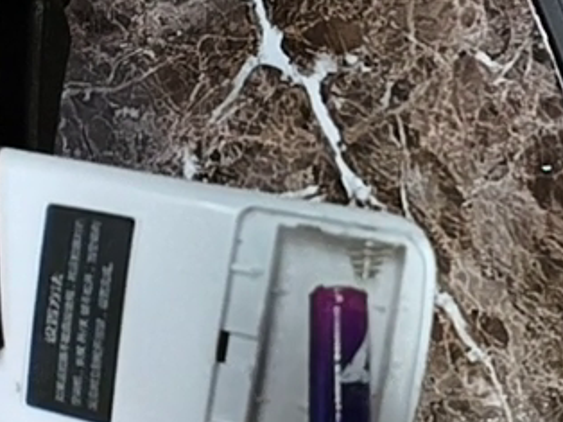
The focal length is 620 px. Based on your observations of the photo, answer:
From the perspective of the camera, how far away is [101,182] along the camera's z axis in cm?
10.2

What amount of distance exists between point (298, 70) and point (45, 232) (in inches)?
7.05

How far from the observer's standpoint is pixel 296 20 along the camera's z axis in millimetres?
261

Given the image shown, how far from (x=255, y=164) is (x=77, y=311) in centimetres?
17.7

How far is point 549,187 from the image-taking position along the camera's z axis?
8.67 inches

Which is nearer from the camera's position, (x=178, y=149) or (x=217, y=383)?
(x=217, y=383)

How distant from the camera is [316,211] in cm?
10.1

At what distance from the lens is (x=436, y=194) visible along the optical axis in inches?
9.41

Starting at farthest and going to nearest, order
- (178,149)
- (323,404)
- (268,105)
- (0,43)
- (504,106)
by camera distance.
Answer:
(178,149) → (268,105) → (504,106) → (0,43) → (323,404)

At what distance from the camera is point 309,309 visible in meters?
0.10

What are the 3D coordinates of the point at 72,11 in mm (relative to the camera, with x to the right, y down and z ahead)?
(-118, -109, 317)

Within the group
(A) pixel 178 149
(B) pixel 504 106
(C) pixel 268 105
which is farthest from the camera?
(A) pixel 178 149

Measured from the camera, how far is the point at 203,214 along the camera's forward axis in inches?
3.96

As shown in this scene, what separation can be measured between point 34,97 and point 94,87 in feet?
0.65

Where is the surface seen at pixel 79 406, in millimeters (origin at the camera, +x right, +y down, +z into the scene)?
(-35, 34, 100)

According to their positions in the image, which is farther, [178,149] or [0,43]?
[178,149]

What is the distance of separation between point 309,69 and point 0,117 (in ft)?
0.53

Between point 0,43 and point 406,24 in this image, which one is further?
point 406,24

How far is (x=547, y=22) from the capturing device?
0.22 metres

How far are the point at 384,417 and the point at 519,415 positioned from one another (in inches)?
6.24

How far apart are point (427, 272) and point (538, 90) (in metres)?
0.15

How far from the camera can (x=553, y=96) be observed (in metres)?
0.22

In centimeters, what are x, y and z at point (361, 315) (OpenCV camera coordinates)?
(1.2, 1.6, 9.5)
